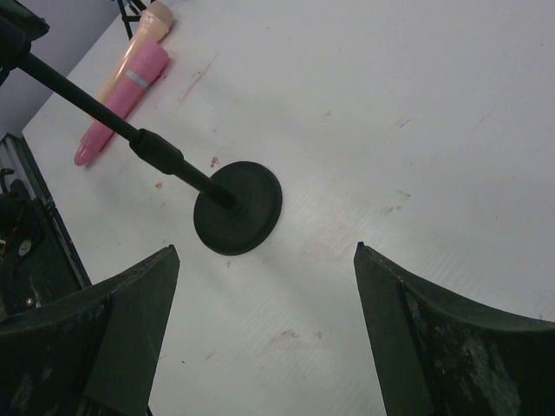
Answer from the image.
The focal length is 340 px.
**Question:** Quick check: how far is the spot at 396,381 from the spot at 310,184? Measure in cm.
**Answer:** 27.0

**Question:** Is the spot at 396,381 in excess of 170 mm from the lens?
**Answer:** No

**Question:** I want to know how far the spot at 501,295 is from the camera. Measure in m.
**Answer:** 0.248

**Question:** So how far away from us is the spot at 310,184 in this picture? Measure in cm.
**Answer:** 35.7

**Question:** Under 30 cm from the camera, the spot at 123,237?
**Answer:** No

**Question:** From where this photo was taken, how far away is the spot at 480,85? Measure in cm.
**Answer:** 31.3

